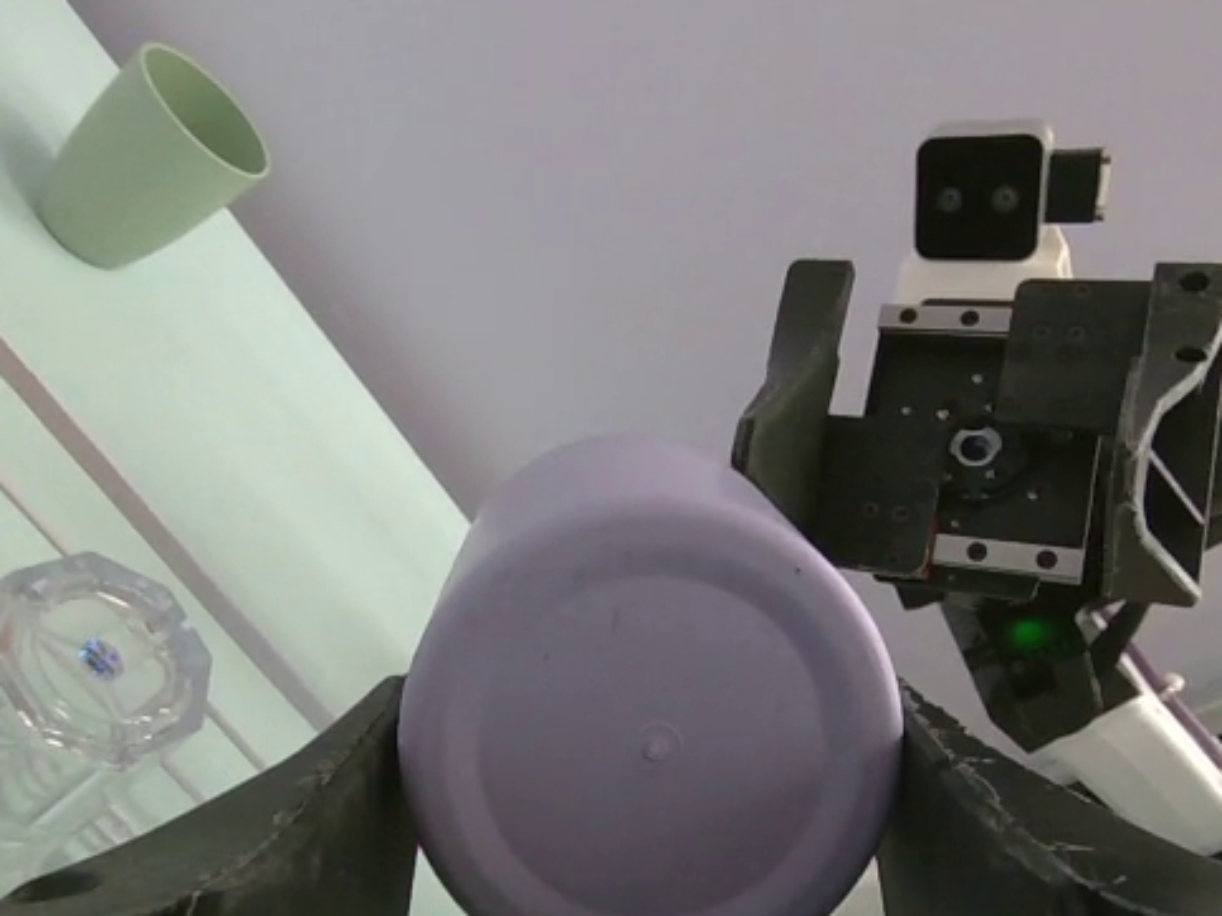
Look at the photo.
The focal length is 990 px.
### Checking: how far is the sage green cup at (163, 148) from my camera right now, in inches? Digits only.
19.2

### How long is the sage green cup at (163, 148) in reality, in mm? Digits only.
121

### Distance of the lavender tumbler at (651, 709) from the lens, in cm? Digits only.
11.8

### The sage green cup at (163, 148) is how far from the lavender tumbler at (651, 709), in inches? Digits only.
19.7

